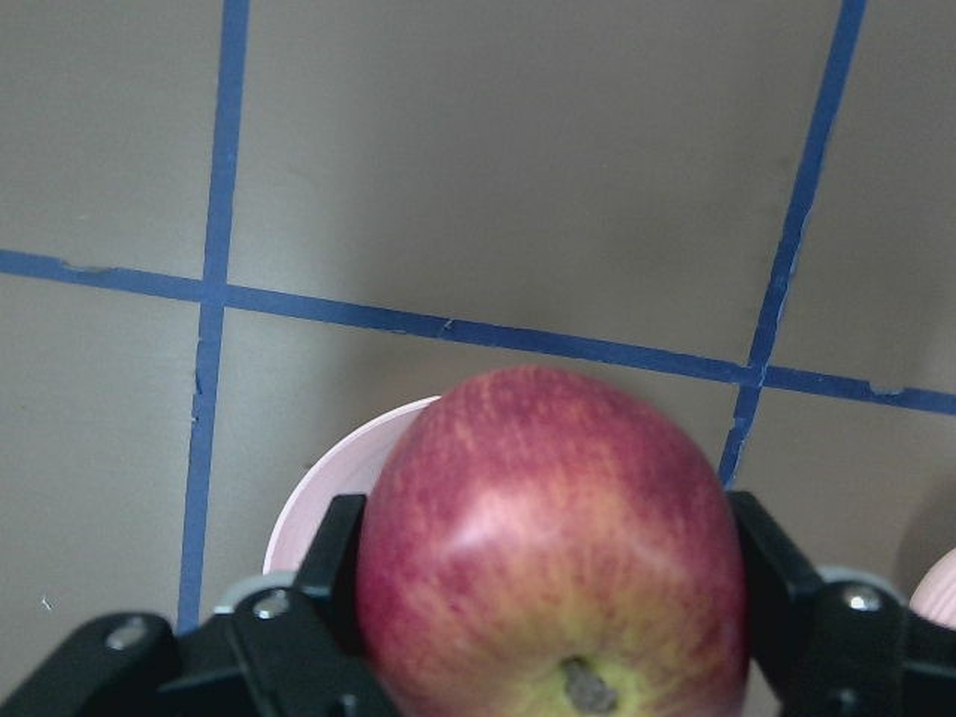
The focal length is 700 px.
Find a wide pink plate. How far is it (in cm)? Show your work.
Location: (350, 469)
Opposite edges: (264, 560), (413, 402)
Span in pixels = √((413 - 264)² + (560 - 402)²) = 217 px
Real span ≈ 9.4 cm
Depth = focal length × real span / span in pixels = 700 × 9.4 / 217 = 30.3 cm
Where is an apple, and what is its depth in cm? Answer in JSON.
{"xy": [548, 568], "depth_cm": 11.1}
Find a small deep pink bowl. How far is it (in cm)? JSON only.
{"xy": [934, 596], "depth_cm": 33.3}
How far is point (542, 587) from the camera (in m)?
0.11
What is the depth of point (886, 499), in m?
0.33
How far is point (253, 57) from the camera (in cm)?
27.4
